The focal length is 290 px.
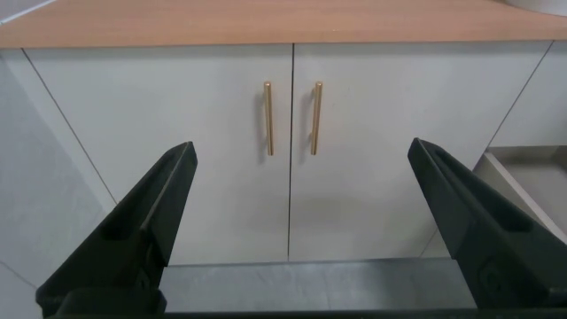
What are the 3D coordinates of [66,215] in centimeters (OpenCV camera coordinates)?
(-35.9, 8.7, 47.8)

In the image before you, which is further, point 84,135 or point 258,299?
point 258,299

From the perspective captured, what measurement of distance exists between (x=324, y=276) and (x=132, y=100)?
73.6cm

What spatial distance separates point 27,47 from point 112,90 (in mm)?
103

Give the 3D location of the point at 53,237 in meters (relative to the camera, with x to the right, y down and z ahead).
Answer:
(-0.362, 0.116, 0.454)

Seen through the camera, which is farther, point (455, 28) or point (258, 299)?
point (258, 299)

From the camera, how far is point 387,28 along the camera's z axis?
1.400ft

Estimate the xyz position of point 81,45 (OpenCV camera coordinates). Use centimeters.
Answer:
(-25.8, -15.1, 36.8)

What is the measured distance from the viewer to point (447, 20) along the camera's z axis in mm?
458

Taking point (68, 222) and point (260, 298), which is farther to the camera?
point (260, 298)

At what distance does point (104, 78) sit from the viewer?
0.396 metres

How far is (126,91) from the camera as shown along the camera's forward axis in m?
0.414

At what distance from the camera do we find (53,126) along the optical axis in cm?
43.2

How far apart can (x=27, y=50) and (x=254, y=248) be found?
0.618 meters

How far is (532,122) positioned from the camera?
458 millimetres

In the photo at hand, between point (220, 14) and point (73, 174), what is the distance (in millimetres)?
366

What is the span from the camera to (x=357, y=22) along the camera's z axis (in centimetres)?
45.1

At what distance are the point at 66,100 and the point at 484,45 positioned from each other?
587 mm

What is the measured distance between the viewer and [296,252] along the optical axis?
2.720 ft

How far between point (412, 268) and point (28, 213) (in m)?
0.957

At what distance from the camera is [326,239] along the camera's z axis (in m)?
0.780
